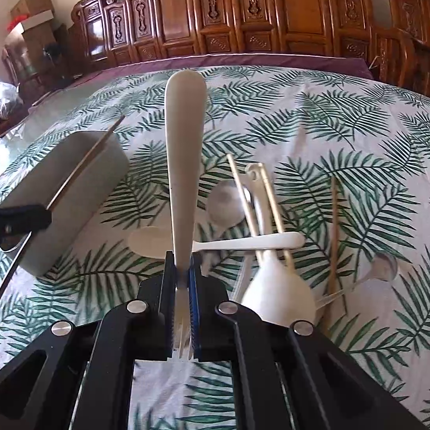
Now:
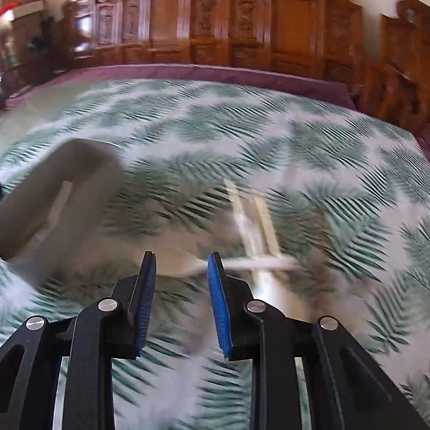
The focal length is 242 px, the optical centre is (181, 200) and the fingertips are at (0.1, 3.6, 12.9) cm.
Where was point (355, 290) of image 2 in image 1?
[378, 272]
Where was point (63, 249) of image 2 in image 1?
[63, 239]
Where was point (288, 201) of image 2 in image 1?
[298, 173]
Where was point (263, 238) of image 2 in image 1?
[268, 215]
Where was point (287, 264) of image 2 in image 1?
[293, 244]
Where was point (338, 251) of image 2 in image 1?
[357, 226]
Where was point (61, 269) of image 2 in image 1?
[61, 258]
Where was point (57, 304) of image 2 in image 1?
[53, 292]
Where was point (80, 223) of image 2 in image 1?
[79, 212]
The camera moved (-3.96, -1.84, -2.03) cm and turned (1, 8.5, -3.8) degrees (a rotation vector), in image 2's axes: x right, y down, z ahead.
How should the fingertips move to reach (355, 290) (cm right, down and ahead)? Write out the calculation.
Same point in image 1: (378, 272)
Lens distortion: large, but it has little effect on this depth
Without the rotation = (378, 272) rotated by (-1, -8.5, 3.8) degrees = (321, 280)
Shift in x = 321 - 355 = -34 px
Pixels from centre = 321 - 181 = 140 px
Depth = (focal length * move right - pixels from centre * move ahead) / shift = (242 * (-3.96) - 140 * (-2.03)) / (-34) = (-958.32 - (-284.2)) / (-34) = -674.12 / (-34) = 19.8 cm
Right of the camera ≈ 18.7 cm
Down from the camera ≈ 9.6 cm
From the fingertips = (right, down, depth) - fingertips = (18.7, 9.6, 19.8) - (0.1, 3.6, 12.9) = (18.6, 6.0, 6.9) cm
Is that point where the fingertips would close? no
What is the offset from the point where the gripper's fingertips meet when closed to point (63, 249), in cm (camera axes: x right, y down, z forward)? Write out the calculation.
Same point in image 1: (63, 239)
Lens distortion: large, but it has little effect on this depth
Without the rotation = (63, 239) rotated by (-1, -8.5, 3.8) degrees = (11, 237)
Shift in x = 11 - 63 = -52 px
Pixels from centre = 11 - 181 = -170 px
Depth = (focal length * move right - pixels from centre * move ahead) / shift = (242 * (-3.96) - (-170) * (-2.03)) / (-52) = (-958.32 - 345.1) / (-52) = -1303.42 / (-52) = 25.1 cm
Right of the camera ≈ -13.7 cm
Down from the camera ≈ 5.6 cm
From the fingertips = (right, down, depth) - fingertips = (-13.7, 5.6, 25.1) - (0.1, 3.6, 12.9) = (-13.8, 2.0, 12.2) cm
Is that point where the fingertips would close? no
